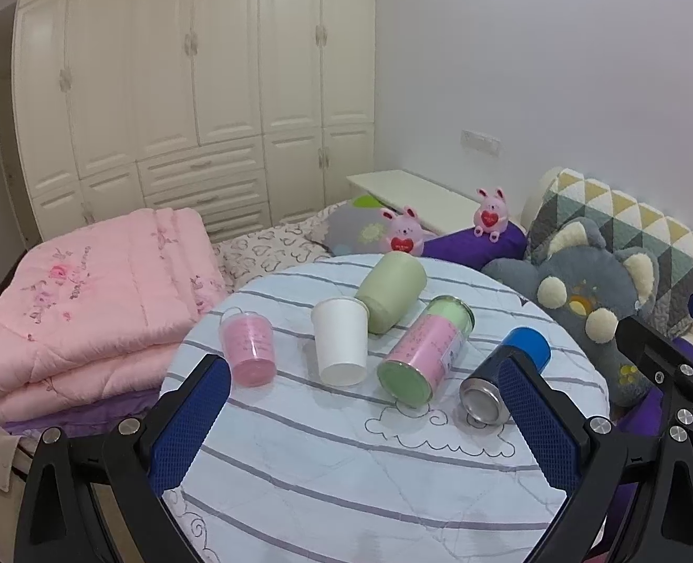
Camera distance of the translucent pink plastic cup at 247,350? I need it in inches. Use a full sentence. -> The depth of the translucent pink plastic cup at 247,350 is 13.4 inches.
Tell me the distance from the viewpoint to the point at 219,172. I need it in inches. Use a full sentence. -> The scene depth at the point at 219,172 is 70.1 inches.
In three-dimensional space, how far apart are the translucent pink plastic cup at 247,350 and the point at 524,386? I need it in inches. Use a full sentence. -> A straight line from the translucent pink plastic cup at 247,350 to the point at 524,386 would be 12.0 inches long.
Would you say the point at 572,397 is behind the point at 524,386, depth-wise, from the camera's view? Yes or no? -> Yes.
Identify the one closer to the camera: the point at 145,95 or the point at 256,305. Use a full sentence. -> The point at 145,95 and the point at 256,305 differ in depth, and the closer of them is the point at 256,305.
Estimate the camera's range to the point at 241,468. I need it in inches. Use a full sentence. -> The distance between the lens and the point at 241,468 is 10.6 inches.
